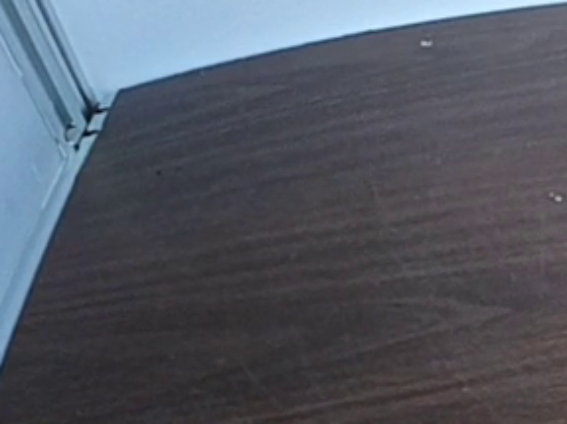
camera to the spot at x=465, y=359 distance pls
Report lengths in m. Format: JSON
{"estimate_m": 0.199}

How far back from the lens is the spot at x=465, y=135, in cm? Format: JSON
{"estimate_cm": 29.4}

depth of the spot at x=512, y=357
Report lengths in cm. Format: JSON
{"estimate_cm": 19.5}

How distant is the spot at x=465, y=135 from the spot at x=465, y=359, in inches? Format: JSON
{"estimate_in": 5.0}

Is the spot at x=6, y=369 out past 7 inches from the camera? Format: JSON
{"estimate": true}

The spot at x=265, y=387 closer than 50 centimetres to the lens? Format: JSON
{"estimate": true}

